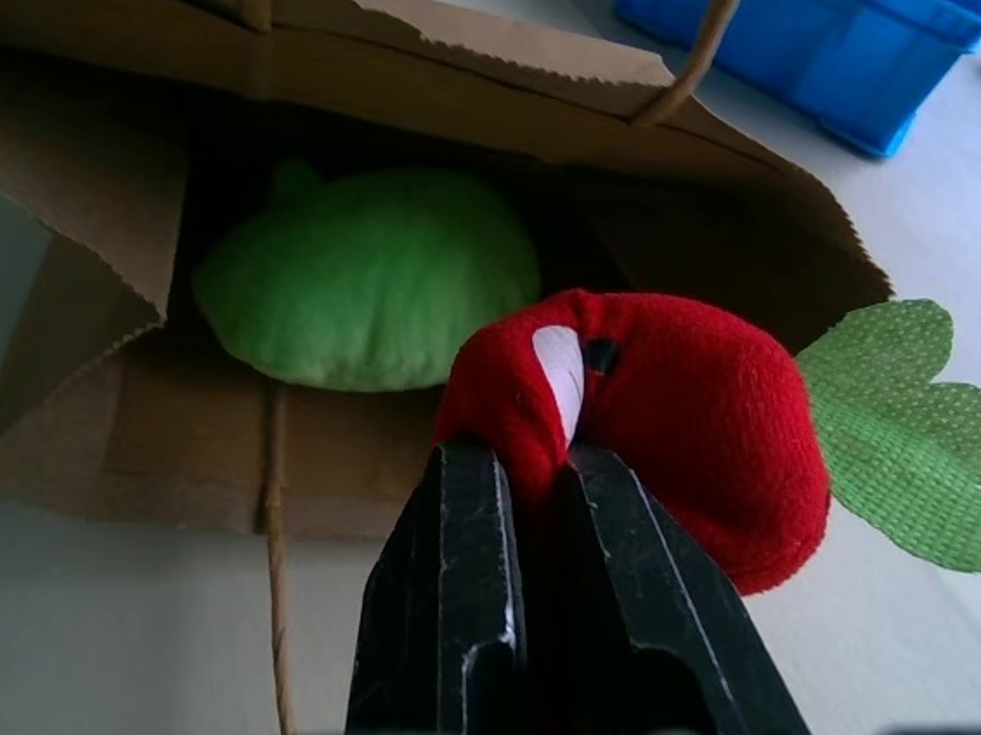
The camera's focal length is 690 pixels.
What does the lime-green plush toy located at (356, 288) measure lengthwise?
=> 9.4 cm
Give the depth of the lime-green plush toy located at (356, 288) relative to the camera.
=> 17.5 cm
